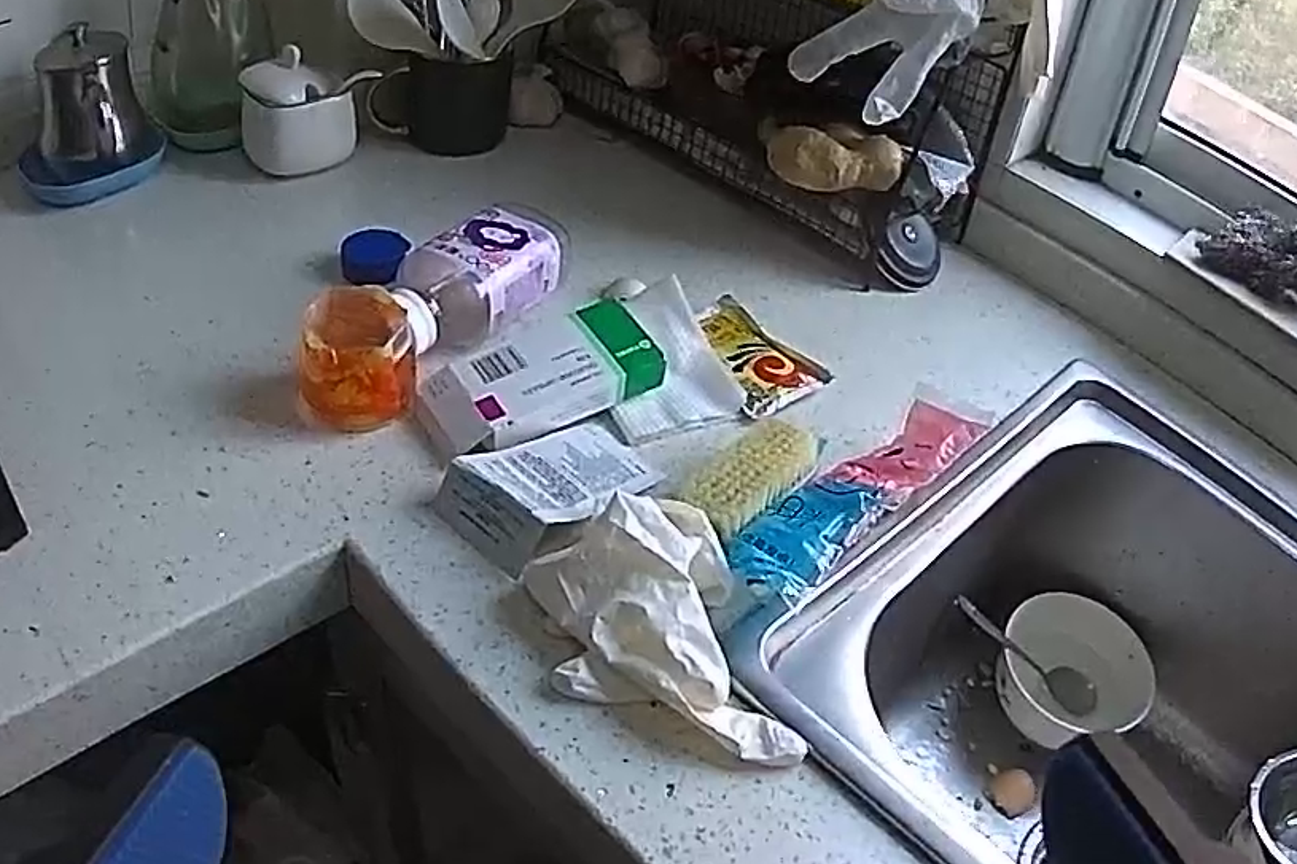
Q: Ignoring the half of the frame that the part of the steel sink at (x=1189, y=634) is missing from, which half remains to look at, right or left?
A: right
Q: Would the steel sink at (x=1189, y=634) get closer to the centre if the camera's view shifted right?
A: yes
